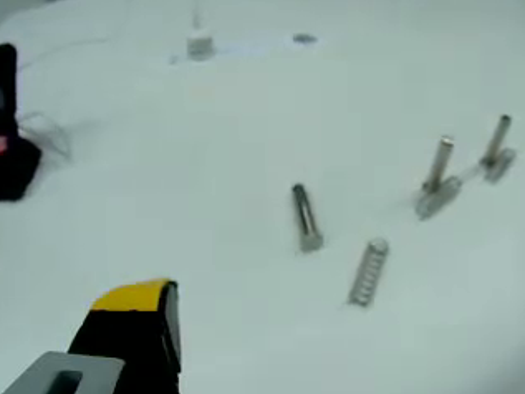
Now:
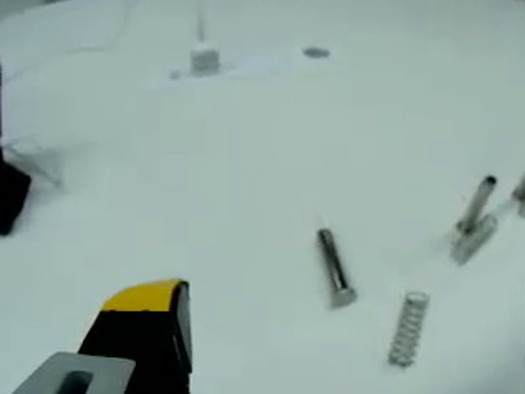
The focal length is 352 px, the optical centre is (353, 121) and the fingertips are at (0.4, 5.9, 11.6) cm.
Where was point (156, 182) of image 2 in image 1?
[154, 152]
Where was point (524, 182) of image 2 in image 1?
[491, 150]
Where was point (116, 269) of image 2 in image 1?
[117, 235]
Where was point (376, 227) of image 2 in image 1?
[346, 185]
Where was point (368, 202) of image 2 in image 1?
[341, 164]
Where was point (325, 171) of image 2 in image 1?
[304, 138]
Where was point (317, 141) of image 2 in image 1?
[299, 114]
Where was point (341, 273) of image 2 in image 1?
[312, 220]
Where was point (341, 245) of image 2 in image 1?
[313, 198]
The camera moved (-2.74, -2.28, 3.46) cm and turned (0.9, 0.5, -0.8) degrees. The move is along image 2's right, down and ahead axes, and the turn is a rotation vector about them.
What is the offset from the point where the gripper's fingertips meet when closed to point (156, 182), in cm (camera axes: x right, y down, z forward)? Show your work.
Match in image 1: (154, 152)
Lens distortion: too large to triangulate
Estimated depth ≈ 26.5 cm
Right of the camera ≈ -16.9 cm
Down from the camera ≈ 5.3 cm
Offset = (right, down, depth) - fingertips = (-16.9, 5.3, 26.5) - (0.4, 5.9, 11.6) = (-17.3, -0.6, 14.9) cm
Between the fingers? no
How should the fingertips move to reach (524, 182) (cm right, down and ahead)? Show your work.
Match in image 1: (491, 150)
Lens distortion: too large to triangulate
Estimated depth ≈ 30.6 cm
Right of the camera ≈ 16.4 cm
Down from the camera ≈ 5.9 cm
Offset = (right, down, depth) - fingertips = (16.4, 5.9, 30.6) - (0.4, 5.9, 11.6) = (16.0, 0.0, 19.0) cm
Between the fingers? no
